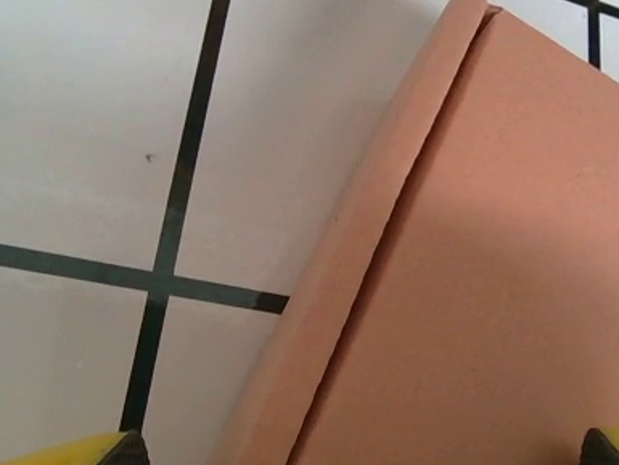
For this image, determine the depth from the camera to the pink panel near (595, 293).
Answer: 9.6 centimeters.
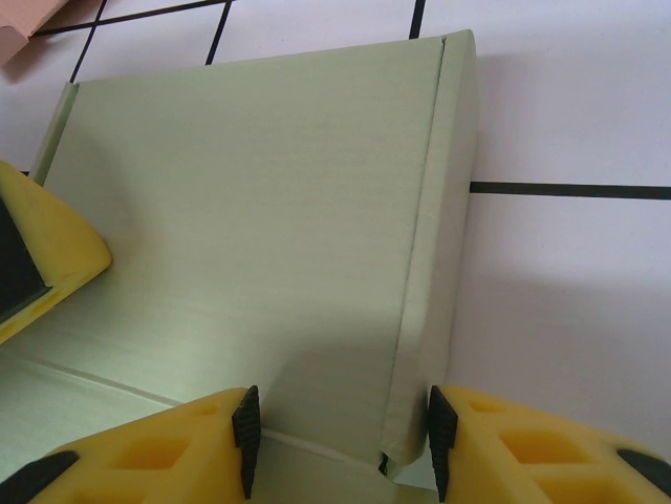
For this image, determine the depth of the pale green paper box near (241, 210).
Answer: 11.4 centimeters.
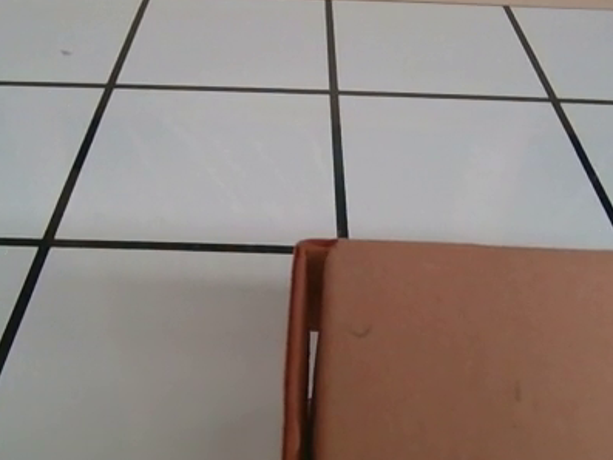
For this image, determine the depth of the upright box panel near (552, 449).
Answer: 6.7 centimeters.
